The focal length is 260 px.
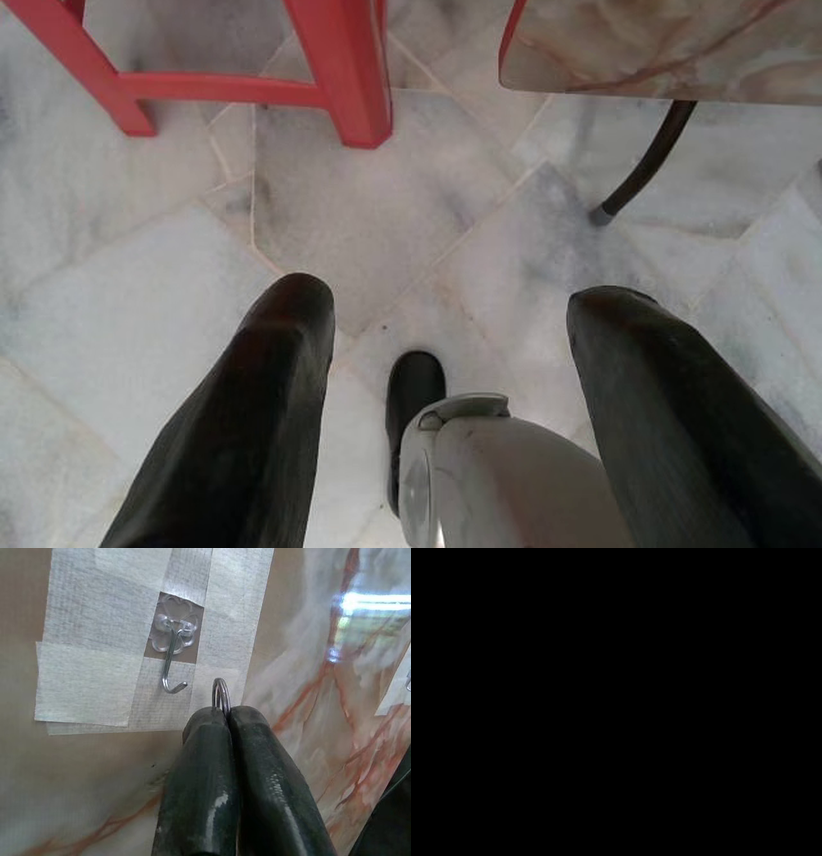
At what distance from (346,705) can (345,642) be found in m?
0.061

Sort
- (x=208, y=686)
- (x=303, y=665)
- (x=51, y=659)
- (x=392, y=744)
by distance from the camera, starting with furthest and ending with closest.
(x=392, y=744) → (x=303, y=665) → (x=208, y=686) → (x=51, y=659)

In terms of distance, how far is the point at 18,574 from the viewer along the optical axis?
7.4 cm

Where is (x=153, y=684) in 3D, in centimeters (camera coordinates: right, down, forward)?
(-2.2, -0.6, 11.0)

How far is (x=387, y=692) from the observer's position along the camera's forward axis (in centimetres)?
26.3

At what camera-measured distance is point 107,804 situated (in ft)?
0.386

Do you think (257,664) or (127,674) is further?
(257,664)

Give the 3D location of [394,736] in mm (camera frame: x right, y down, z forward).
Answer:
(242, 47, 329)

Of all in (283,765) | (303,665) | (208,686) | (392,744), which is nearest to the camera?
(283,765)

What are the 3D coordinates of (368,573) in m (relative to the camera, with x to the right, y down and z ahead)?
(0.110, -0.085, 0.173)

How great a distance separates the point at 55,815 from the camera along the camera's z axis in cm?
10.5

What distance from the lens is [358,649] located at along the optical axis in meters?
0.202

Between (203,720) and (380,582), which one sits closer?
(203,720)

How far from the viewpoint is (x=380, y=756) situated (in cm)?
32.7

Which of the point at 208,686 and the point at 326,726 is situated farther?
the point at 326,726

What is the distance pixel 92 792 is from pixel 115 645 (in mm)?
64

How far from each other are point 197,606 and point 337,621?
0.369ft

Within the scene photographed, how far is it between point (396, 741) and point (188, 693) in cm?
34.4

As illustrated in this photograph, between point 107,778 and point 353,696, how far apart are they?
208mm

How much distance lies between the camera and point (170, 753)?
0.129 m

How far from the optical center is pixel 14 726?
0.283 feet

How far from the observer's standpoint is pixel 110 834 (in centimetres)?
12.5

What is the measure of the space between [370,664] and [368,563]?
0.085m
